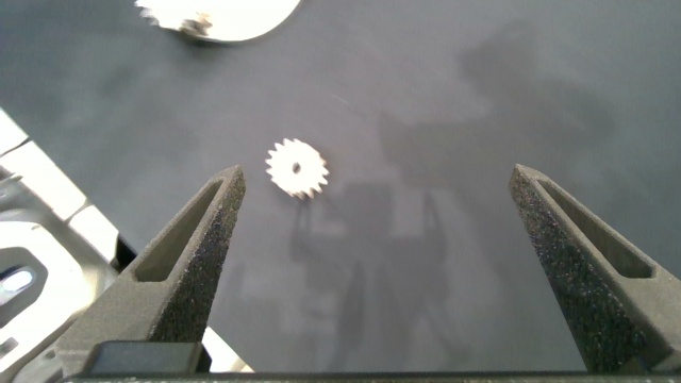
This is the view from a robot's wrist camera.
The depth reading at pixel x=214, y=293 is 3.8 inches.
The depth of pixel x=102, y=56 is 12.3 inches.
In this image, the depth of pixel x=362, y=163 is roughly 11.8 inches.
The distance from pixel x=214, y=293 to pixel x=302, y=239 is 8.2 inches.
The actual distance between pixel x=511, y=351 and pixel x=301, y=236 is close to 8.1 inches.
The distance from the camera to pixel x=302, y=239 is 12.0 inches.
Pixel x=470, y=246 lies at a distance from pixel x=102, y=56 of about 14.6 inches.
